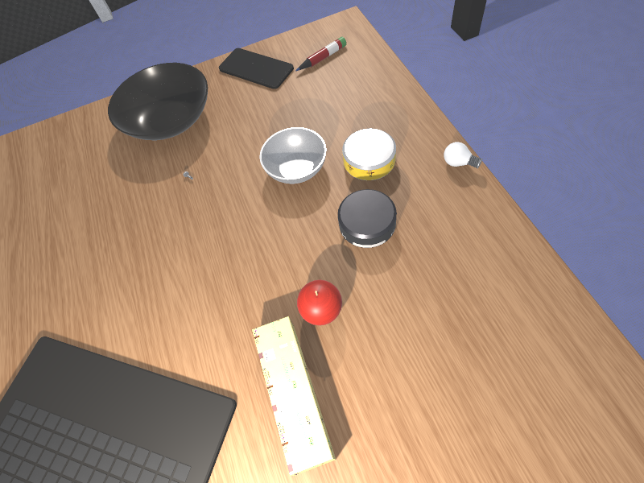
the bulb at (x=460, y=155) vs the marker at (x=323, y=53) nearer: The bulb
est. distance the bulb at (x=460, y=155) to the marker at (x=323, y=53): 35.7 cm
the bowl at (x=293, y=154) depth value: 71.4 cm
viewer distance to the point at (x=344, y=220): 60.3 cm
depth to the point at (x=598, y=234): 158.5 cm
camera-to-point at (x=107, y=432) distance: 52.2 cm
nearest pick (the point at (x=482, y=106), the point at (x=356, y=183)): The point at (x=356, y=183)
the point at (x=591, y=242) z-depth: 157.3 cm
